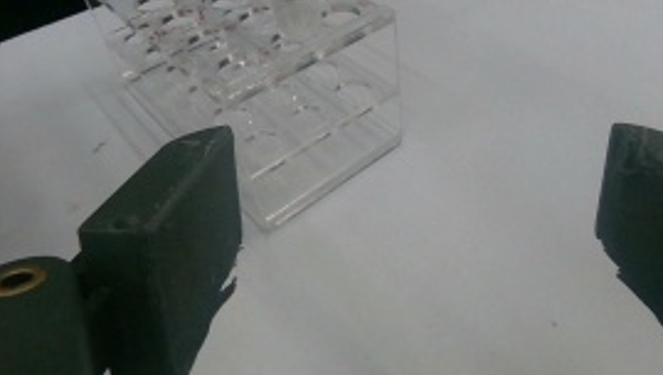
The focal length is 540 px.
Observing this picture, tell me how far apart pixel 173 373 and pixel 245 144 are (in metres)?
0.193

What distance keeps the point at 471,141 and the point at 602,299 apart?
0.096 m

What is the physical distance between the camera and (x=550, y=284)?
19.8cm

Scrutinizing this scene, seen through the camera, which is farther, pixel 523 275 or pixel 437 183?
pixel 437 183

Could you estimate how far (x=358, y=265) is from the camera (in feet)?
0.710

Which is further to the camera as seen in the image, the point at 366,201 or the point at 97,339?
the point at 366,201

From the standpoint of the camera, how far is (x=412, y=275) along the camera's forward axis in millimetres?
210

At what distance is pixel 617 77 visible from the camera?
0.273 m

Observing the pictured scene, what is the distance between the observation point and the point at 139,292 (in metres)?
0.073

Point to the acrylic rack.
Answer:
(240,65)

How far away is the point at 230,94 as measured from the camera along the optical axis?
186mm

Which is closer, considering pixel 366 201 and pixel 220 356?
pixel 220 356

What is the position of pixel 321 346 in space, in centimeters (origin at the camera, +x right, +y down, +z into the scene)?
(-0.3, 5.7, 19.6)

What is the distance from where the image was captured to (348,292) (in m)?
0.209

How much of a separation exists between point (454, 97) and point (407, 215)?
0.276 ft

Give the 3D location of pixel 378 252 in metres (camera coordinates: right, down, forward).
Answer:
(0.020, 0.026, 0.219)

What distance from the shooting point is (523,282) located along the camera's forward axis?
0.201 metres
